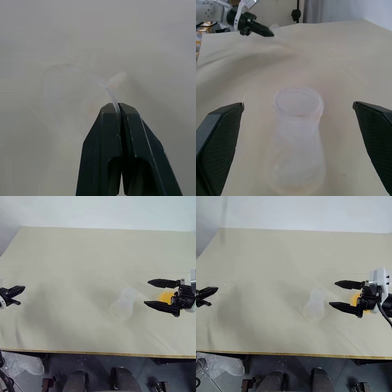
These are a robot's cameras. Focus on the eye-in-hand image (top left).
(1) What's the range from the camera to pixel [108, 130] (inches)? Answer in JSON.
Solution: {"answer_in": 2.6}
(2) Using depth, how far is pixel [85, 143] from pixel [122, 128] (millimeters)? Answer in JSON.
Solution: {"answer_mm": 19}
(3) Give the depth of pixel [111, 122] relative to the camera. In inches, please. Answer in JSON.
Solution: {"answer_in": 2.7}
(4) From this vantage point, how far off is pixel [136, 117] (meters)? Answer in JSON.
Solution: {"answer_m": 0.072}
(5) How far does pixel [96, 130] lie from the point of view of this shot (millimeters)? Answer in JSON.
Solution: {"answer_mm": 68}
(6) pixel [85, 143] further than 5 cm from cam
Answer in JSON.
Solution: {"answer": true}
